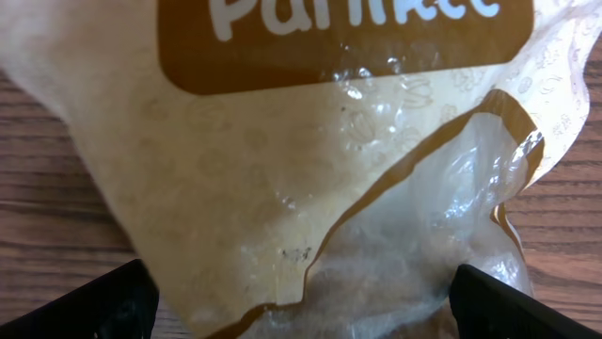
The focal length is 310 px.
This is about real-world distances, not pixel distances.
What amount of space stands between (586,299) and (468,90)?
13.5cm

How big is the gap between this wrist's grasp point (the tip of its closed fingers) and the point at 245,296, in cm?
3.3

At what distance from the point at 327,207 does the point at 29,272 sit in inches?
4.25

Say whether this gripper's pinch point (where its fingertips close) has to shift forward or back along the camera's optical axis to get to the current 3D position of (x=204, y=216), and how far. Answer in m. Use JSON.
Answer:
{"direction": "back", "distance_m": 0.036}

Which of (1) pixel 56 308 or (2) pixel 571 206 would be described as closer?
(1) pixel 56 308

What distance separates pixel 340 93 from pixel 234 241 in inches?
1.38

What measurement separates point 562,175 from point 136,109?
140mm

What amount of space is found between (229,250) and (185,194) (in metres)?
0.014

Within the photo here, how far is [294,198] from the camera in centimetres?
6.0

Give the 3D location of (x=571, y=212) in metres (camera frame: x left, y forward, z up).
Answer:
(-0.105, 0.118, -0.016)

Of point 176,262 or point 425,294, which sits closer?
point 176,262

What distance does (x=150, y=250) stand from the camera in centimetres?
6.2

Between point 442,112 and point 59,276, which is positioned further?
point 59,276

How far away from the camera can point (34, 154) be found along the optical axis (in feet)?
0.301

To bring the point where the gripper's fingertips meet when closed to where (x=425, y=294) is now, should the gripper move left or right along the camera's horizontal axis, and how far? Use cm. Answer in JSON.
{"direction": "right", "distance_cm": 3.7}

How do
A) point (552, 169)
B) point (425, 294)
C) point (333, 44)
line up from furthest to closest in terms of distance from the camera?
point (552, 169)
point (425, 294)
point (333, 44)

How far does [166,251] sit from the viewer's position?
62mm

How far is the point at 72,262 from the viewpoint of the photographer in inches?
4.04

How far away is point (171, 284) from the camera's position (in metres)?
0.063

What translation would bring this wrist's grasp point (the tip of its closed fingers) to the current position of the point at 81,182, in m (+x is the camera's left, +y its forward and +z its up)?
(0.069, 0.000, 0.030)

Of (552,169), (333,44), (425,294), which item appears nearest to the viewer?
(333,44)

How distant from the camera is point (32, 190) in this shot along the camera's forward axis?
0.095 m

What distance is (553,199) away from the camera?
116 mm

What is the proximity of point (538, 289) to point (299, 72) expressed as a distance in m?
0.142

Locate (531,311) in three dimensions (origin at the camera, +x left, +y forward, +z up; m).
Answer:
(-0.050, 0.065, -0.031)

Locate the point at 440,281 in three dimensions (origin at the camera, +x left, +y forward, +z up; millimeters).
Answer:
(-42, 91, -33)

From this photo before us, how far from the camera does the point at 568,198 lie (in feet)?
0.382
